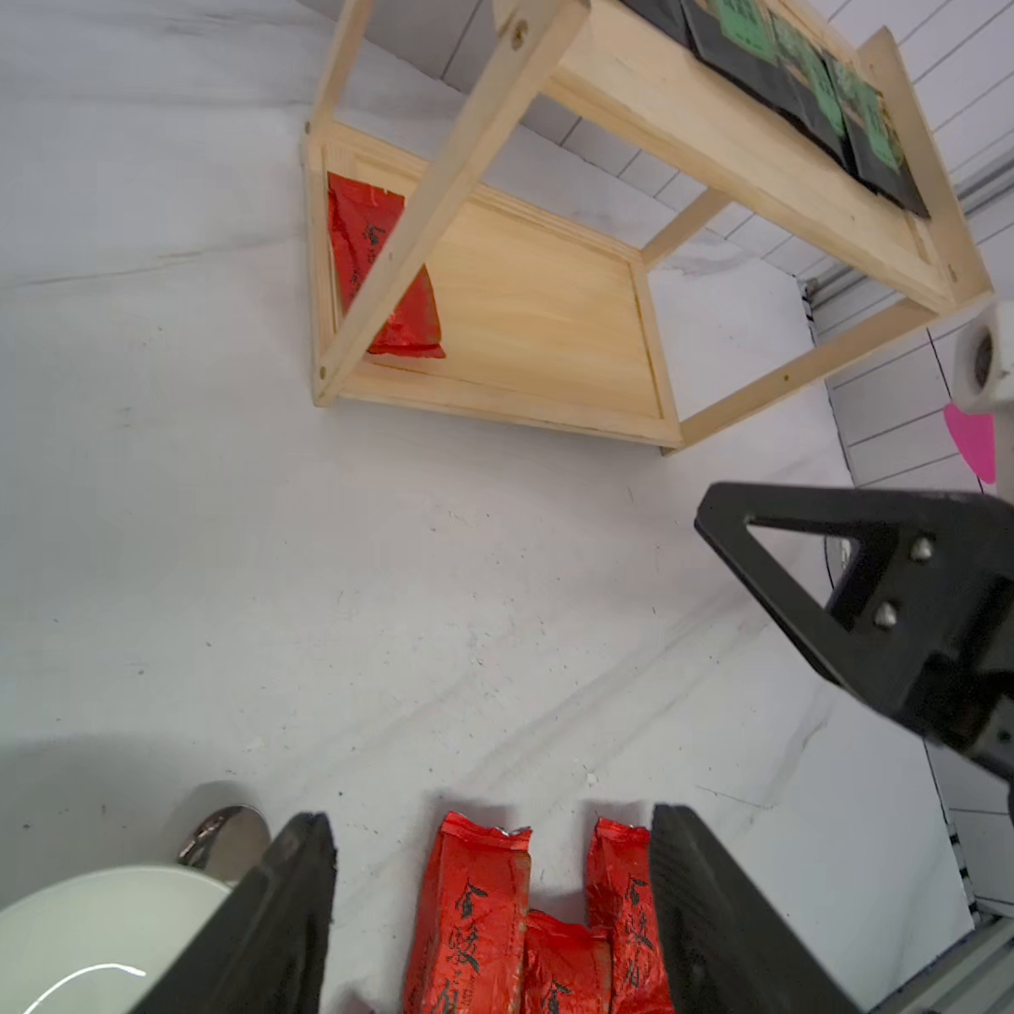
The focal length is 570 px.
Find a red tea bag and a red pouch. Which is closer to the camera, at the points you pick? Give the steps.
Red tea bag: at (569, 952), depth: about 28.8 cm
Red pouch: at (462, 977), depth: about 25.6 cm
Depths: 25.6 < 28.8
Closer: red pouch
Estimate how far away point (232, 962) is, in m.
0.06
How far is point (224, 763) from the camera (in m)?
0.25
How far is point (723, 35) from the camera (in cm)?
24.1
